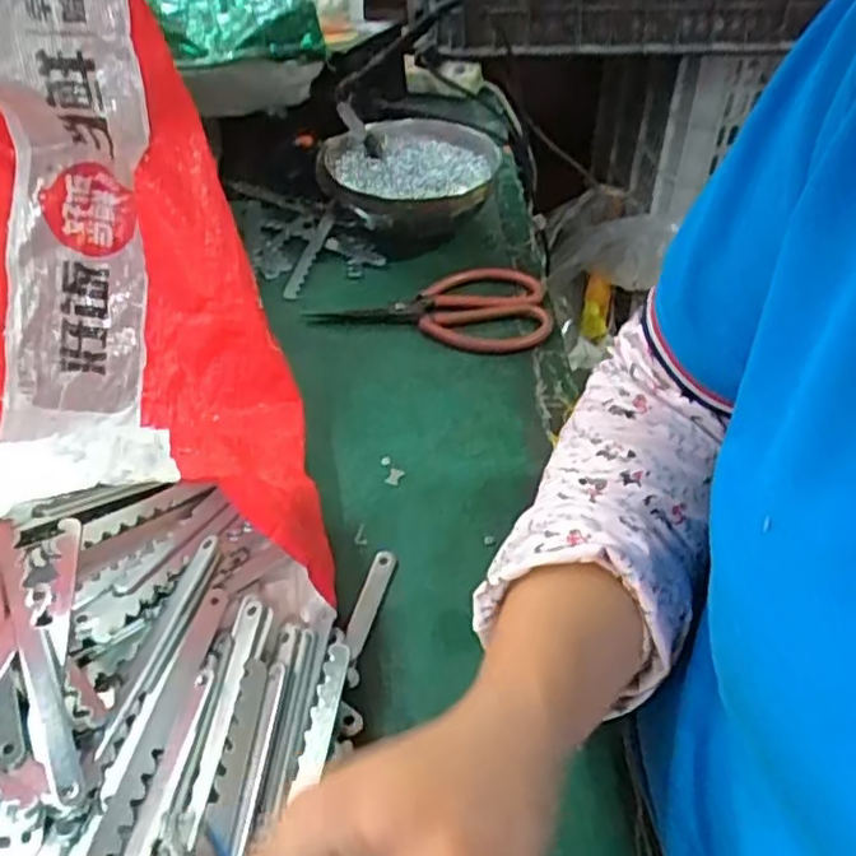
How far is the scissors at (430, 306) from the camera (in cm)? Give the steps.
Edge pixels: (308, 317), (553, 317)
Actual span parallel to the image plane ≈ 19.6 cm
Span in pixels = 553 − 308 = 245 px
Focal length ≈ 800 px
Depth = focal length × actual span ÷ span in pixels = 800 × 19.6 ÷ 245 = 64.0 cm
